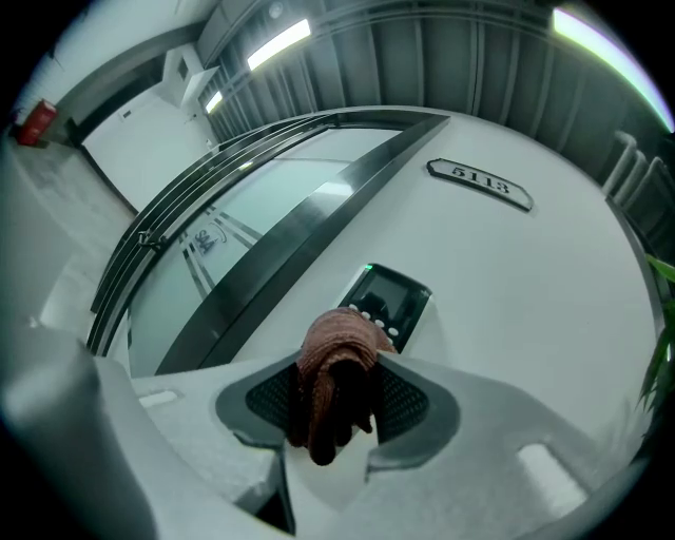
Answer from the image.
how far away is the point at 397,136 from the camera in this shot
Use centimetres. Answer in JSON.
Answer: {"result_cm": 39.3}
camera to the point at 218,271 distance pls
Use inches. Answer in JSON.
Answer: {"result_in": 13.9}
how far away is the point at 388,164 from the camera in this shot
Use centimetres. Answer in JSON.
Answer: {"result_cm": 28.7}
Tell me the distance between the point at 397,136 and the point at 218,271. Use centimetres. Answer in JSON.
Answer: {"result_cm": 64.2}
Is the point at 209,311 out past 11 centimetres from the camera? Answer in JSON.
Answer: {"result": true}
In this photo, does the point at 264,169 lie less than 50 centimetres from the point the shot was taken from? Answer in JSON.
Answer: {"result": false}
